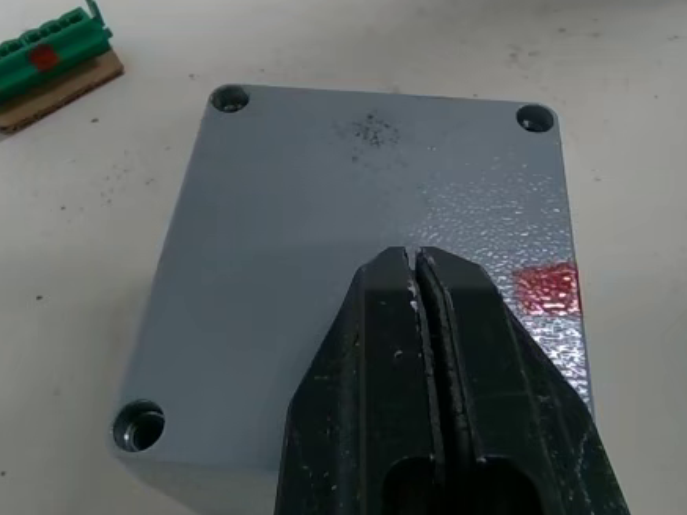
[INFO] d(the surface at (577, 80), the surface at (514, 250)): 12.1 cm.
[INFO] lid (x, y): (352, 252)
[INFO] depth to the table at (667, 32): 21.5 cm.
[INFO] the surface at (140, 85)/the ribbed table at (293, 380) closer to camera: Not found.
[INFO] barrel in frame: No.
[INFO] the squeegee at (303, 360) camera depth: Not visible.
